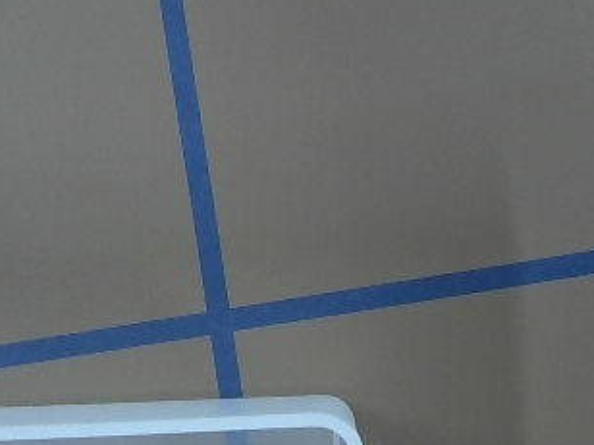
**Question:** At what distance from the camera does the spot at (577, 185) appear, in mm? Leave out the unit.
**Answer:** 372

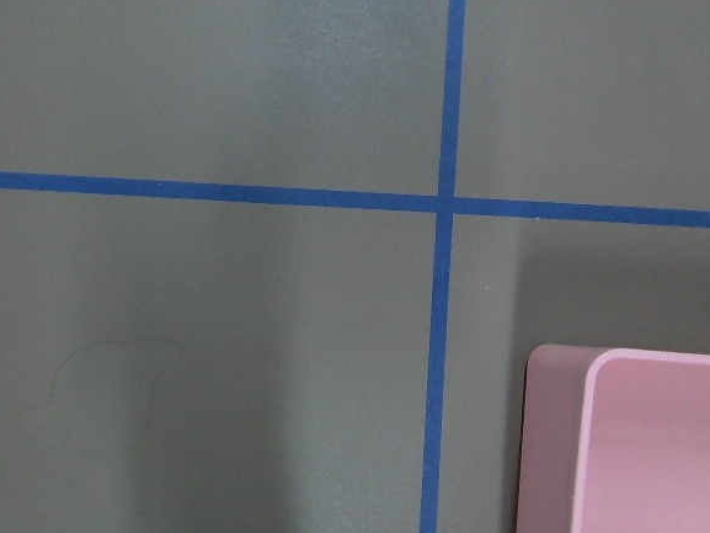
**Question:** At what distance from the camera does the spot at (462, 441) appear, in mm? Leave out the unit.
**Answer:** 343

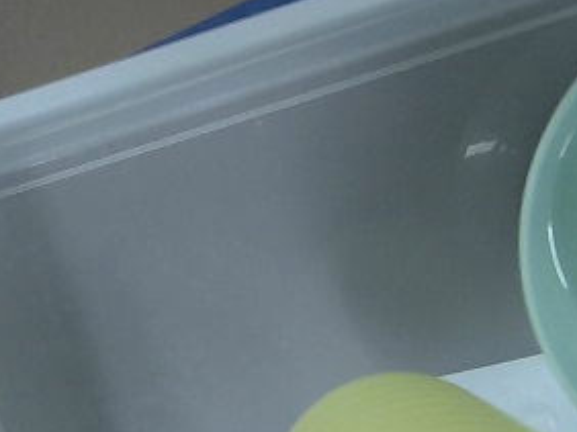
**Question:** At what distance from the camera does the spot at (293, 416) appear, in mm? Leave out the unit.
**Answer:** 268

